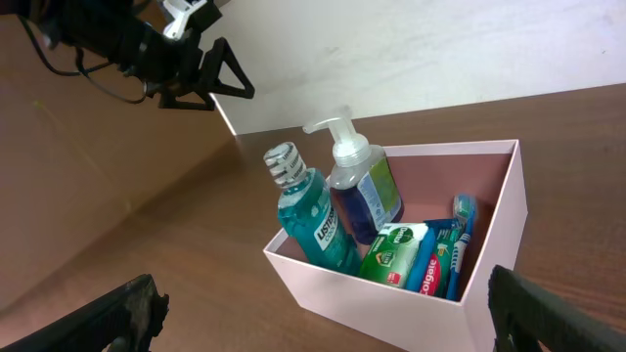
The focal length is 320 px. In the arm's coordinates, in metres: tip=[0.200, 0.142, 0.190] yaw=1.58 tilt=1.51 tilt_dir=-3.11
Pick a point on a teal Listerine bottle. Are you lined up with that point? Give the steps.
Teal Listerine bottle: pixel (307, 214)
Going straight down, the gripper lands: below the image
Offset right in the image ≈ -0.041 m
Offset up in the image ≈ 0.174 m
Image right, in the arm's axes = (cos(yaw), sin(yaw)) = (cos(1.58), sin(1.58)) = (-0.009, 1.000)
Image up, in the arm's axes = (-sin(yaw), cos(yaw)) = (-1.000, -0.009)
Move = offset right × image right + offset up × image up = -0.041 × (-0.009, 1.000) + 0.174 × (-1.000, -0.009) = (-0.174, -0.043) m
New position = tip + move = (0.200, 0.142) + (-0.174, -0.043) = (0.026, 0.099) m
Length of the move = √((-0.174)² + (-0.043)²) = 0.179 m
Lined up (within 0.02 m)? 0.179 ≥ 0.02, so no
